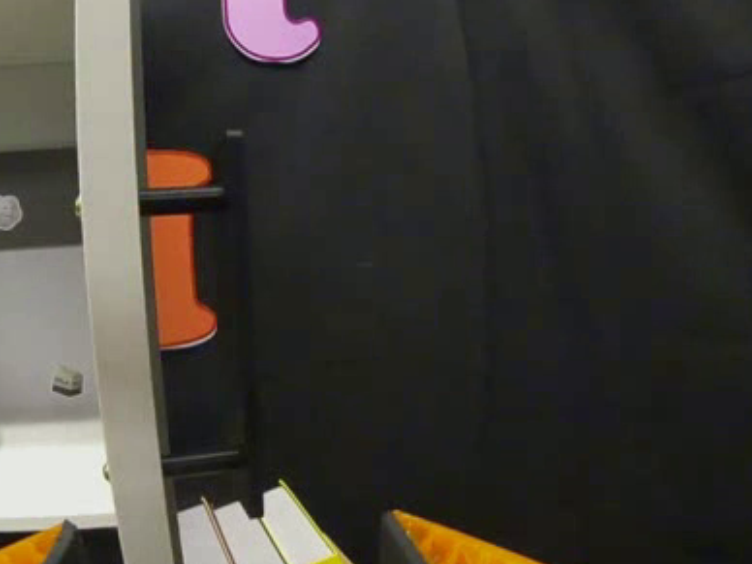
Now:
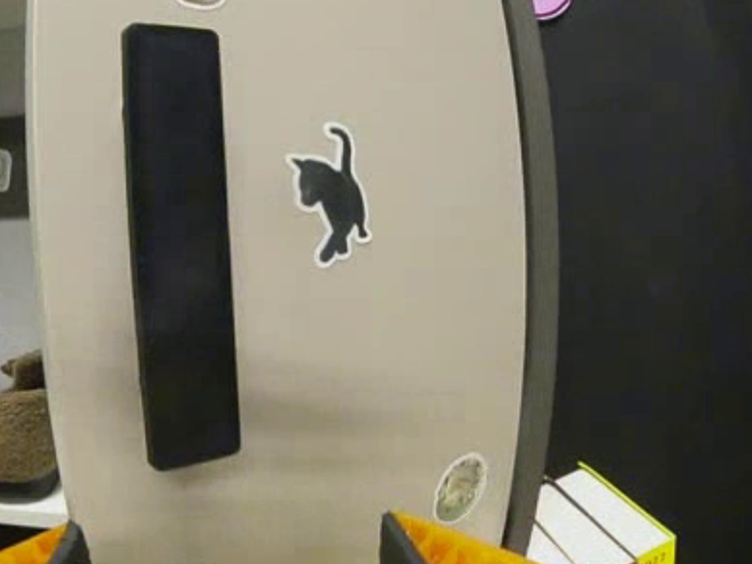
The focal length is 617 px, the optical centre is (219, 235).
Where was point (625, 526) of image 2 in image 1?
[296, 541]
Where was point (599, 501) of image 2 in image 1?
[285, 516]
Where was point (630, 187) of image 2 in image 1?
[367, 217]
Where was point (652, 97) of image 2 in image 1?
[396, 132]
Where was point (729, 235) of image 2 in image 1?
[480, 259]
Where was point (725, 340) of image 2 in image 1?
[480, 356]
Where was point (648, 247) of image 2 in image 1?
[387, 272]
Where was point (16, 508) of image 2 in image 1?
out of view
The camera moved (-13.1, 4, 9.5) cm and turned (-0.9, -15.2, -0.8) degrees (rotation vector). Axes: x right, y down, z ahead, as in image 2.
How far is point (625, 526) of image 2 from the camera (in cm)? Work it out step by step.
Same point in image 1: (296, 541)
Lens distortion: too large to triangulate
Depth: about 36.1 cm
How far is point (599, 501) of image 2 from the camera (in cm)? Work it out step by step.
Same point in image 1: (285, 516)
Lens distortion: too large to triangulate
Depth: about 41.5 cm
